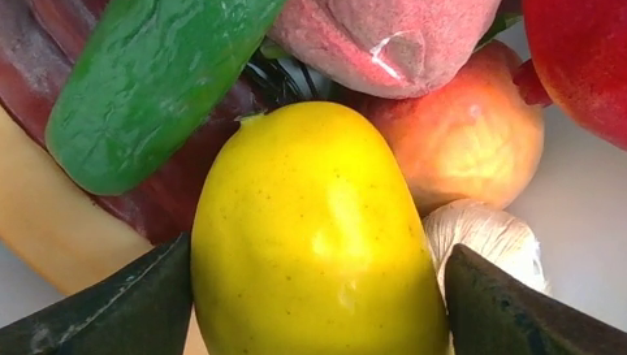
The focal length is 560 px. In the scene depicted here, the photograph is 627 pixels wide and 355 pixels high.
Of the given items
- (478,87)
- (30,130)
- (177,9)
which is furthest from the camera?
(478,87)

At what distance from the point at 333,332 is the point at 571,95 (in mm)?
82

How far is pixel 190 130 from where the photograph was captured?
0.428ft

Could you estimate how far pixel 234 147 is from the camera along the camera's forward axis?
129 mm

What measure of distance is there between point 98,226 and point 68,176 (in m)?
0.016

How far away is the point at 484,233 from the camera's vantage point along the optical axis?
160 mm

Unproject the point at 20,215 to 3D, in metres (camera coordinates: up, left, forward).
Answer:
(-0.010, 0.076, 0.148)

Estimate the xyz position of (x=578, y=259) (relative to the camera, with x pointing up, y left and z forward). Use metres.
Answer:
(-0.025, -0.081, 0.169)

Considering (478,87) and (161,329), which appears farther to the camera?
(478,87)

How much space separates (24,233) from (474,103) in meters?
0.133

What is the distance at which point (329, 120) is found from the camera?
0.418 ft

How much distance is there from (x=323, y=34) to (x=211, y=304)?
7.2 centimetres

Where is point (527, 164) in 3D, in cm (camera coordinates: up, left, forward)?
(0.4, -7.1, 18.4)

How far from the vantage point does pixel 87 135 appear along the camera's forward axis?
0.126 meters

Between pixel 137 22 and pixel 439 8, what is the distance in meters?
0.067

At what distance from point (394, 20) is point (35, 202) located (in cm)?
10.3

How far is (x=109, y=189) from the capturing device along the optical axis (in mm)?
135

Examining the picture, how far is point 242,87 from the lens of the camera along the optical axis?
0.157m

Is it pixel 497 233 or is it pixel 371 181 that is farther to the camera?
pixel 497 233

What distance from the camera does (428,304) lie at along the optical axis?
0.415 ft

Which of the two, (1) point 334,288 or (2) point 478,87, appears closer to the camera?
(1) point 334,288

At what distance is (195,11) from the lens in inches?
4.44

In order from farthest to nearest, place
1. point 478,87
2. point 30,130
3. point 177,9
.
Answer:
point 478,87
point 30,130
point 177,9
